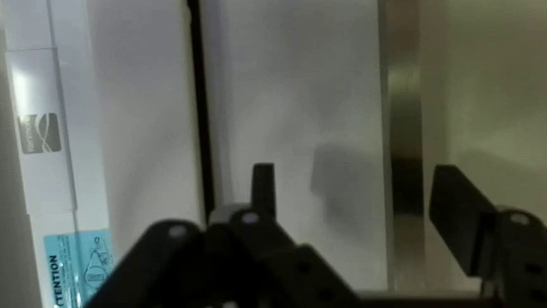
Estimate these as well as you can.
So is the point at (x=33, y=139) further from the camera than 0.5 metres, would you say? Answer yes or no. No.
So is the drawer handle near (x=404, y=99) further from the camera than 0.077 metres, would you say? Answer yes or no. Yes.
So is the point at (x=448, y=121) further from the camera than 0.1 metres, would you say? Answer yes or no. Yes.
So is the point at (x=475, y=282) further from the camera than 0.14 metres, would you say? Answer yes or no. Yes.
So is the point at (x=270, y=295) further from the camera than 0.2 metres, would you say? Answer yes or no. No.
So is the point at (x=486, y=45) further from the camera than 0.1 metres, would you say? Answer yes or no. Yes.
